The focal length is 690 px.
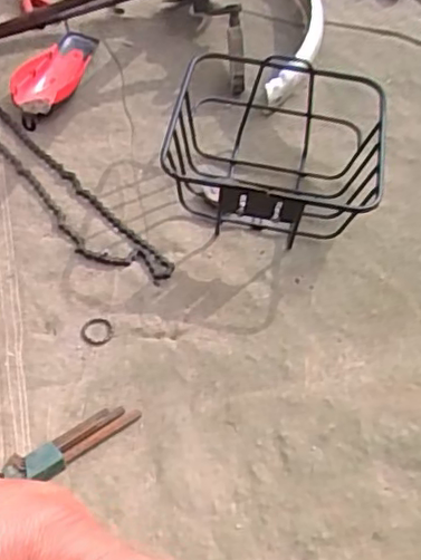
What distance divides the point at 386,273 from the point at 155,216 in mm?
303

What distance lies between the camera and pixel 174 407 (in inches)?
29.44

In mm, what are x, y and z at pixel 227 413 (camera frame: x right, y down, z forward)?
(19, 147, 749)

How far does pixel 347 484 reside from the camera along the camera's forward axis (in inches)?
28.17

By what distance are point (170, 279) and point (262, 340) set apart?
0.452 feet

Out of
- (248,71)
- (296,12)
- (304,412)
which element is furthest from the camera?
(296,12)

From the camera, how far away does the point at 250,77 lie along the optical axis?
3.185 feet

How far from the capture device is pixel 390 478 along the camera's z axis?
72.5cm

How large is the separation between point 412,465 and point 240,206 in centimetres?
34.8

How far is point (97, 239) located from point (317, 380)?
0.324 m

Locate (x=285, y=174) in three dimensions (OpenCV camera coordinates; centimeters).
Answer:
(9.9, -13.9, 93.7)

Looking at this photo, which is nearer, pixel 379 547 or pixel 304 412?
pixel 379 547

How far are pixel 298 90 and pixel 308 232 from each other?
0.727 ft

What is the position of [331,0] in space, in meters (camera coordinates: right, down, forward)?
(0.191, -0.445, 1.156)

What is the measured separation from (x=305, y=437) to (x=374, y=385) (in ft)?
0.353

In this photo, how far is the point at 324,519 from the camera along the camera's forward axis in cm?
69.4

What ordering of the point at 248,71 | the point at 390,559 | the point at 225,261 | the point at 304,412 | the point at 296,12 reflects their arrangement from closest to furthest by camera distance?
1. the point at 390,559
2. the point at 304,412
3. the point at 225,261
4. the point at 248,71
5. the point at 296,12

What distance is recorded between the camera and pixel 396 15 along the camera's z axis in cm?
112.5

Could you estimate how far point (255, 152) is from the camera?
0.967 m

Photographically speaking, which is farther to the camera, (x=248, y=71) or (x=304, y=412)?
(x=248, y=71)

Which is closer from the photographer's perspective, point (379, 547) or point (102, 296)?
point (379, 547)

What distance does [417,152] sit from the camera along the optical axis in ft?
3.228

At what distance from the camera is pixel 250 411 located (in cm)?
75.2
